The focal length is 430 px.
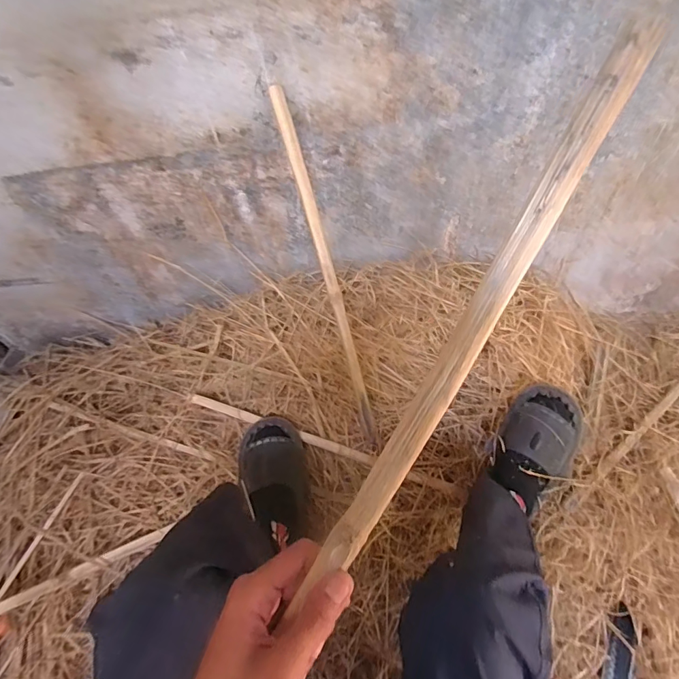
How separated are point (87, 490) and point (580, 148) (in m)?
1.086

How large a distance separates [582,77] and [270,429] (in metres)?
0.820

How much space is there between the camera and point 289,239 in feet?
2.969

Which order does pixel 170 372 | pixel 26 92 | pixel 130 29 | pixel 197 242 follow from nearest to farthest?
pixel 130 29 → pixel 26 92 → pixel 197 242 → pixel 170 372

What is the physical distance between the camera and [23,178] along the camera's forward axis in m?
0.786

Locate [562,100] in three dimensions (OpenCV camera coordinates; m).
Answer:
(0.355, -0.381, 0.645)

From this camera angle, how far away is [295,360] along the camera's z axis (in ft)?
3.124

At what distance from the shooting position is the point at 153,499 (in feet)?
3.063

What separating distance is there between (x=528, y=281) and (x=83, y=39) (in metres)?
0.876

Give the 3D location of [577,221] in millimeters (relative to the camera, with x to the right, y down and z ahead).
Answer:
(482, -239, 831)

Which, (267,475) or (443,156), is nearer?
(443,156)

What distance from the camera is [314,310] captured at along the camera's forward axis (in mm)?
949

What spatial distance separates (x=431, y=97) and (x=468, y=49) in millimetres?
83

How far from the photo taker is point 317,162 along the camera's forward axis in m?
0.752

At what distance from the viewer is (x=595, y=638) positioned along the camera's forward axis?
2.318 feet

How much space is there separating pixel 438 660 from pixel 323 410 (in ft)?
1.986

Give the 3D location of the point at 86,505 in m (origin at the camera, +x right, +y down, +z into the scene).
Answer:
(-0.538, 0.353, 0.962)

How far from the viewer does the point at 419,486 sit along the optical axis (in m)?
0.848

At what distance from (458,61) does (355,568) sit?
84.6 centimetres

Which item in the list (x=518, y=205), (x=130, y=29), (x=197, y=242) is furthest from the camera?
(x=197, y=242)

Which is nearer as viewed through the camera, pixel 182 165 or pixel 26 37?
pixel 26 37

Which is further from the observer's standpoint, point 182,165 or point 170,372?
point 170,372

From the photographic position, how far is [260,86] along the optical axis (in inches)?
25.54
